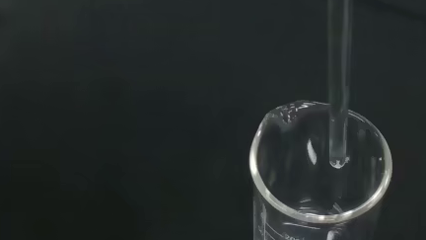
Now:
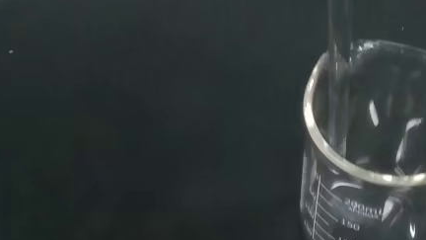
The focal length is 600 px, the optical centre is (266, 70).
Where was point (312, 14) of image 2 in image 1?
[266, 69]
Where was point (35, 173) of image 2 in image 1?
[21, 220]
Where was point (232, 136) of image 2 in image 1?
[195, 181]
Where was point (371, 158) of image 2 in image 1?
[312, 198]
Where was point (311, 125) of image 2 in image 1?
[254, 174]
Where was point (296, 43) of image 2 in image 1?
[252, 96]
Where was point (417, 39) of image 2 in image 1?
[357, 89]
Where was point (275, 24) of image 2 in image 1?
[234, 79]
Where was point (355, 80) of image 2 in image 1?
[295, 134]
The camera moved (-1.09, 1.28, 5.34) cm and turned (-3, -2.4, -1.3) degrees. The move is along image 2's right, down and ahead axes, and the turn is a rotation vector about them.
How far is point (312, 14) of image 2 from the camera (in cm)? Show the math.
Match in image 1: (266, 69)
Lens distortion: small
Without the rotation = (266, 69) rotated by (3, 2.4, 1.3) degrees = (292, 38)
Disparity in y = 38 - 14 = 24 px
Pixels from centre = 38 - 70 = -32 px
Depth = (focal length · move down - pixels from centre · move ahead) / disparity = (600 · 1.28 - (-32) · 5.34) / 24 = (768 - (-170.88)) / 24 = 938.88 / 24 = 39.1 cm
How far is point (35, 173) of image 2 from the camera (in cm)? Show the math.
Match in image 1: (21, 220)
Lens distortion: small
Without the rotation = (21, 220) rotated by (3, 2.4, 1.3) degrees = (50, 180)
Disparity in x = 50 - 35 = 15 px
Pixels from centre = 50 - 266 = -216 px
Depth = (focal length · move right - pixels from centre · move ahead) / disparity = (600 · (-1.09) - (-216) · 5.34) / 15 = (-654 - (-1153.44)) / 15 = 499.44 / 15 = 33.3 cm
